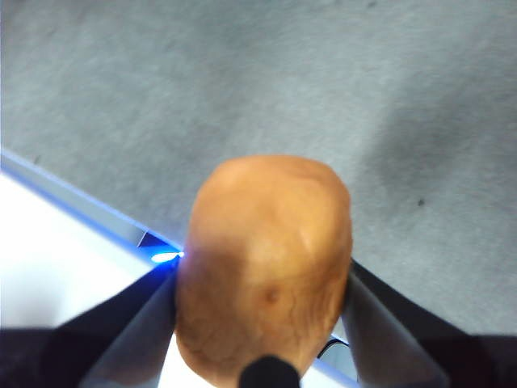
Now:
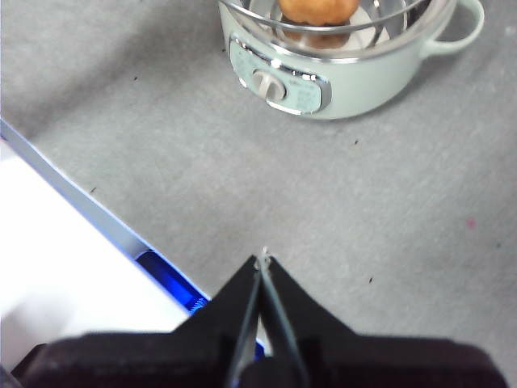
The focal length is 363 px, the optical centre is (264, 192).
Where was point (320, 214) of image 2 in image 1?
[335, 126]
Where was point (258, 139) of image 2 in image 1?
[228, 37]
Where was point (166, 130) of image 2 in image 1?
[102, 57]
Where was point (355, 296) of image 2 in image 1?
[402, 228]
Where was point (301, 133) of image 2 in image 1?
[287, 13]
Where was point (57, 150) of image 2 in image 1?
out of view
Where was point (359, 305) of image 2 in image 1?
[410, 239]
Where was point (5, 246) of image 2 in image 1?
out of view
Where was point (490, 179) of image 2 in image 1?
out of view
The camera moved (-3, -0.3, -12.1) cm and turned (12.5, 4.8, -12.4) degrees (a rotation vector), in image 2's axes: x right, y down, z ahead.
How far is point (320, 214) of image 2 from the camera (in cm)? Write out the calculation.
Match in image 1: (335, 126)
Lens distortion: small
Corrected for the turn = (335, 126) rotated by (-12.5, -4.8, 12.4) degrees = (307, 219)
Disparity in x = 307 - 320 = -13 px
Pixels from centre = 307 - 264 = 43 px
Depth = (focal length × move right - pixels from centre × move ahead) / disparity = (363 × (-3) - 43 × (-12.1)) / (-13) = (-1089 - (-520.3)) / (-13) = -568.7 / (-13) = 43.7 cm
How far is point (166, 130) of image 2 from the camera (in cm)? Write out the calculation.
Match in image 1: (102, 57)
Lens distortion: small
Corrected for the turn = (102, 57) rotated by (-12.5, -4.8, 12.4) degrees = (100, 105)
Disparity in x = 100 - 166 = -66 px
Pixels from centre = 100 - 264 = -164 px
Depth = (focal length × move right - pixels from centre × move ahead) / disparity = (363 × (-3) - (-164) × (-12.1)) / (-66) = (-1089 - 1984.4) / (-66) = -3073.4 / (-66) = 46.6 cm
